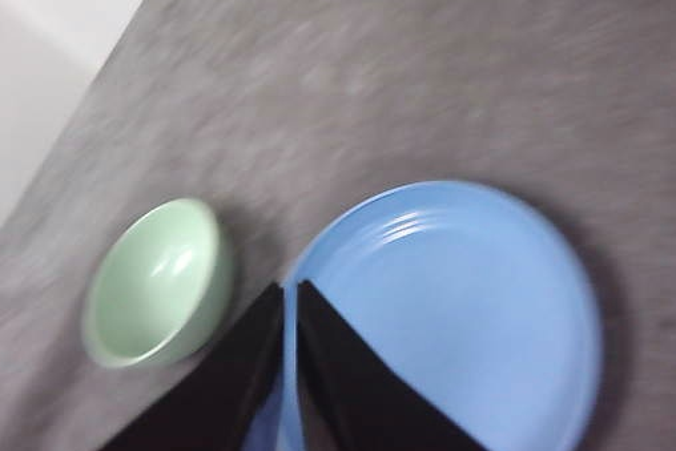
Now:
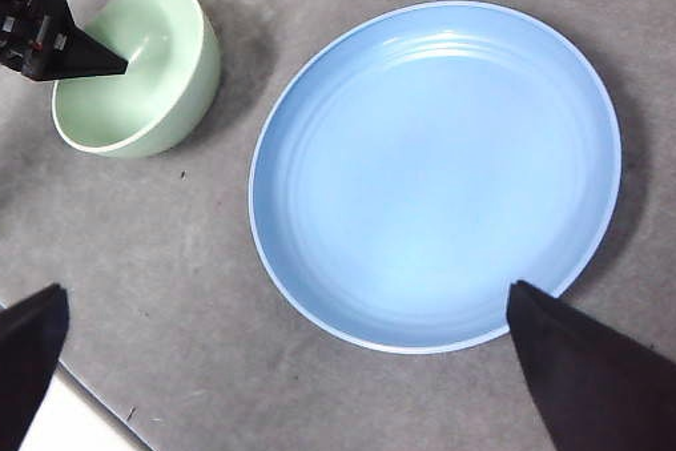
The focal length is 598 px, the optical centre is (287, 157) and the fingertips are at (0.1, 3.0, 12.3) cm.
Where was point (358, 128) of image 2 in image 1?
[358, 307]
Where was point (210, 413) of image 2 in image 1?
out of view
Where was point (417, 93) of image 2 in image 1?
[404, 268]
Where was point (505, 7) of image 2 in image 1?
[467, 181]
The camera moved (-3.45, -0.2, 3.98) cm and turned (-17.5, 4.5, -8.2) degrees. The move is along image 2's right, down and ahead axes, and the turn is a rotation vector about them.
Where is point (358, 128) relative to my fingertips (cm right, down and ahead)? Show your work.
In image 1: (358, 307)
Lens distortion: small
Without the rotation = (358, 307) rotated by (17.5, -4.5, 8.2) degrees = (301, 126)
Shift in x = 301 - 358 = -57 px
Pixels from centre = 301 - 287 = 14 px
Depth = (focal length · move right - pixels from centre · move ahead) / shift = (598 · (-3.45) - 14 · 3.98) / (-57) = (-2063.1 - 55.72) / (-57) = -2118.82 / (-57) = 37.2 cm
Right of the camera = (x - centre x) · depth / focal length = (358 - 287) · 37.2 / 598 = 4.4 cm
Down from the camera = (y - centre y) · depth / focal length = (128 - 157) · 37.2 / 598 = -1.8 cm
From the fingertips = (right, down, depth) - fingertips = (4.4, -1.8, 37.2) - (0.1, 3.0, 12.3) = (4.3, -4.8, 24.9) cm
Is that point where the fingertips would close? no
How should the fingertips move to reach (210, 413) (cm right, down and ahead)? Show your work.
In image 1: out of view, so can't triangulate
Depth ≈ 34.9 cm
Right of the camera ≈ -4.4 cm
Down from the camera ≈ 14.8 cm
From the fingertips = (right, down, depth) - fingertips = (-4.4, 14.8, 34.9) - (0.1, 3.0, 12.3) = (-4.5, 11.8, 22.6) cm
Is that point where the fingertips would close? no
